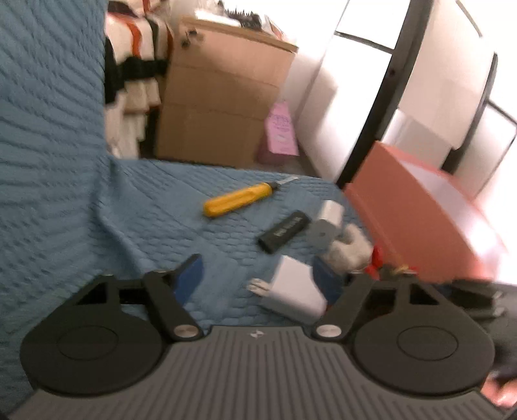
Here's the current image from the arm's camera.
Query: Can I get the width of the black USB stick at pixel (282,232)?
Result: 2 cm
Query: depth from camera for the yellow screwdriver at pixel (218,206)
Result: 27 cm
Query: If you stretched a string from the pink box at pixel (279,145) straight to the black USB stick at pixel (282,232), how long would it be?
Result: 91 cm
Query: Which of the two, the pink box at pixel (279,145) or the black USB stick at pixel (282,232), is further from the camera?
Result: The pink box
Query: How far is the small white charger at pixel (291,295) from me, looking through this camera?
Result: 19 cm
